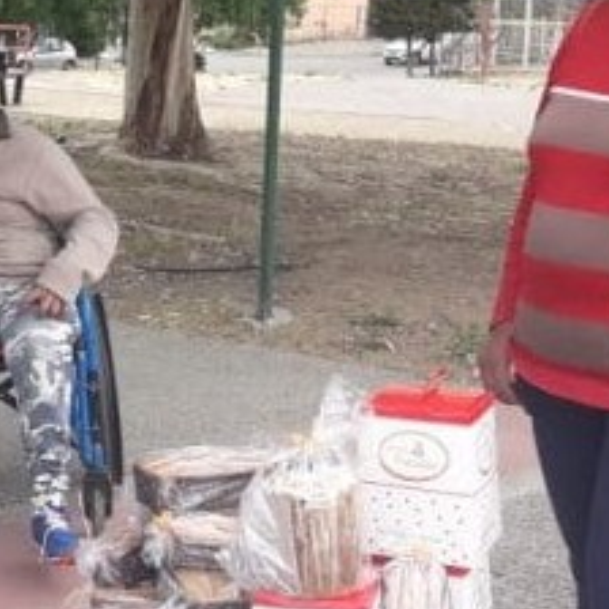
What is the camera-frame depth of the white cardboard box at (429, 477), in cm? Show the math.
Opposite edges: (443, 386), (444, 563)
Physical size parallel to the image plane: about 28.5 cm
Size in the image = sqrt((444 - 443)^2 + (563 - 386)^2) = 177 px
Focal length: about 1770 px
Distance from the camera = focal length * physical size / size in the image = 1770 * 28.5 / 177 = 285.0 cm
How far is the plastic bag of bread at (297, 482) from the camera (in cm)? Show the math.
Opposite edges: (331, 378), (331, 596)
Physical size parallel to the image plane: about 33.0 cm
Size in the image = 596 - 378 = 218 px
Distance from the camera = focal length * physical size / size in the image = 1770 * 33.0 / 218 = 267.9 cm
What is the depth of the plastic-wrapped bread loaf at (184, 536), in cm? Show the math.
Opposite edges: (143, 539), (235, 539)
Physical size parallel to the image plane: about 15.6 cm
Size in the image = 235 - 143 = 92 px
Distance from the camera = focal length * physical size / size in the image = 1770 * 15.6 / 92 = 300.1 cm
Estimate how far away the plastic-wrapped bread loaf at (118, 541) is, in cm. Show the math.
Opposite edges: (126, 508), (125, 588)
Physical size parallel to the image plane: about 13.7 cm
Size in the image = sqrt((126 - 125)^2 + (588 - 508)^2) = 80 px
Distance from the camera = focal length * physical size / size in the image = 1770 * 13.7 / 80 = 303.1 cm
